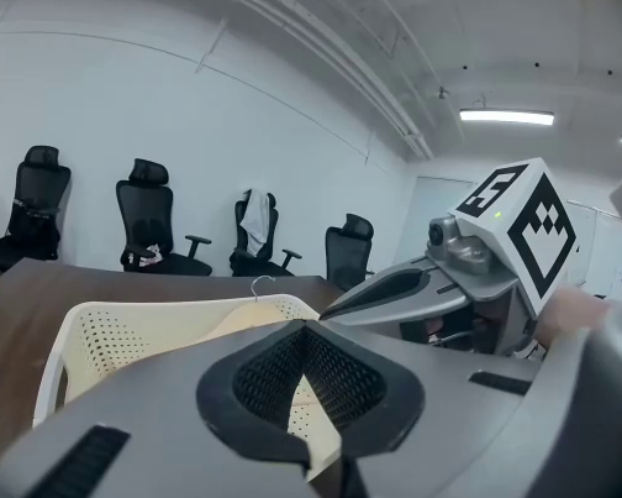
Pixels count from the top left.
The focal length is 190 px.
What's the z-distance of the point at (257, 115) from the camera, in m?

1.52

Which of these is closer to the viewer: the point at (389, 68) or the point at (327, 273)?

point at (327, 273)

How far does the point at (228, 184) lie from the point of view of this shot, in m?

1.60

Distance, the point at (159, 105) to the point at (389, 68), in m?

3.05

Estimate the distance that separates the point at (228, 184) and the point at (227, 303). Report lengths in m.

1.61

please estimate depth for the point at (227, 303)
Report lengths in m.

0.29

